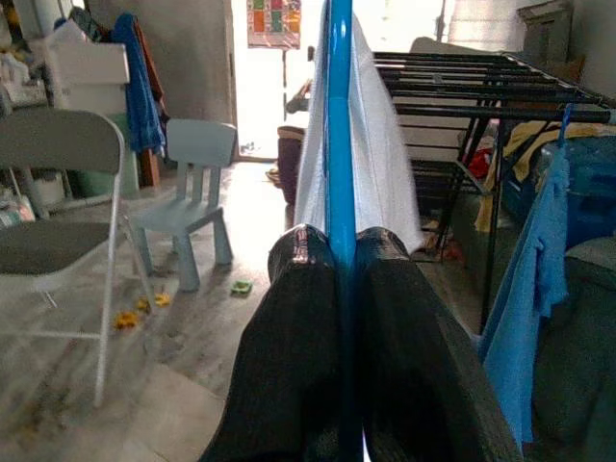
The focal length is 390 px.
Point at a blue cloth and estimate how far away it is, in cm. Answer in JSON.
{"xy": [533, 284], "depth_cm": 66.1}
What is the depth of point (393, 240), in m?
0.087
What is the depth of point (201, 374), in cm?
116.7
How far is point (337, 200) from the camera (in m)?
0.096
